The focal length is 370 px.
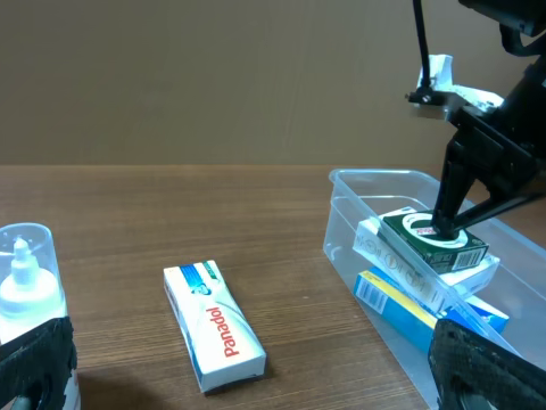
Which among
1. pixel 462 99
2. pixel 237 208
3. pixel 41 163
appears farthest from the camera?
pixel 41 163

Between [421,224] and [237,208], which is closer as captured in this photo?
[421,224]

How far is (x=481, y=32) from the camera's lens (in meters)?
0.65

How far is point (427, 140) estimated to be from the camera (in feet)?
2.44

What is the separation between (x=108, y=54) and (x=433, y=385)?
0.54m

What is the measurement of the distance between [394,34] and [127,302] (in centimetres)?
56.2

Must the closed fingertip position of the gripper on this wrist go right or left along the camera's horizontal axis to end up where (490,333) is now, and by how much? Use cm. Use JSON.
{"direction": "right", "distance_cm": 13.7}

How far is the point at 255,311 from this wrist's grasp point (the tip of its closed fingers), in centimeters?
26.0

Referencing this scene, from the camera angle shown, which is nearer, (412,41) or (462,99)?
(462,99)

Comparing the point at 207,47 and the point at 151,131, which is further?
the point at 151,131

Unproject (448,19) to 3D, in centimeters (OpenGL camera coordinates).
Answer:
(28.8, 30.4, -61.9)

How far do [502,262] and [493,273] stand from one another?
1.4cm

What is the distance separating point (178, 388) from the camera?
0.27m

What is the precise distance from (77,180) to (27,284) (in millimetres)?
379

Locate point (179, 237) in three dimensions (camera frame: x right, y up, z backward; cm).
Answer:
(-11.2, -3.8, -43.2)

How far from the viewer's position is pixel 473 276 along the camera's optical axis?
332mm

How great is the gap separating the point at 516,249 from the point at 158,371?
32.6cm

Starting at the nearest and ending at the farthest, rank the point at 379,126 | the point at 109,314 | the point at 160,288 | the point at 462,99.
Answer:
1. the point at 462,99
2. the point at 109,314
3. the point at 160,288
4. the point at 379,126

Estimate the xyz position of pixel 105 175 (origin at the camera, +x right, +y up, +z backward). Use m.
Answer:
(-0.251, 0.043, -0.538)

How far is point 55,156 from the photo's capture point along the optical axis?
54.2cm

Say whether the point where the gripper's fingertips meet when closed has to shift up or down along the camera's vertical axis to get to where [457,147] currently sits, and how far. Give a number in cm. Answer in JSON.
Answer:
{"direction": "up", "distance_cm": 7.8}

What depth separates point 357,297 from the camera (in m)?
0.38

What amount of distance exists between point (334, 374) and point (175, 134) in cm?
42.9

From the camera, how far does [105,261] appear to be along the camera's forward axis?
14.83 inches

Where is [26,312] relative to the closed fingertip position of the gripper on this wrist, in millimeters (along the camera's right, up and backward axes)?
(-121, -21, -87)

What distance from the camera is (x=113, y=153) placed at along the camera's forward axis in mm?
566

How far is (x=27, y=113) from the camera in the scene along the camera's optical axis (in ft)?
1.64
